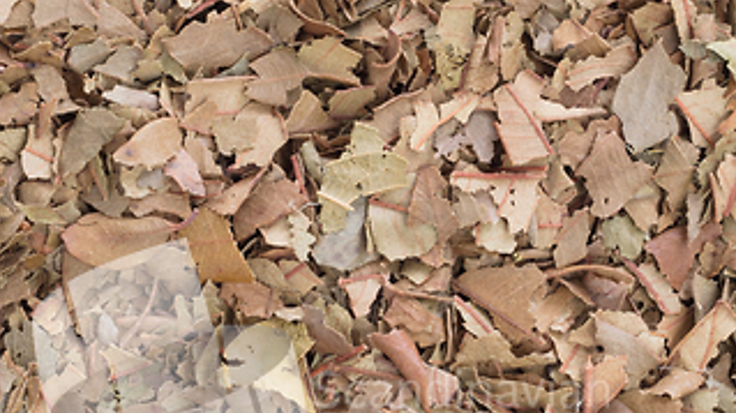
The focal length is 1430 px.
the brown leaf fragment at (649, 100) z distance from camera: 33.6 cm
the brown leaf fragment at (649, 100) measured length: 2.6 cm
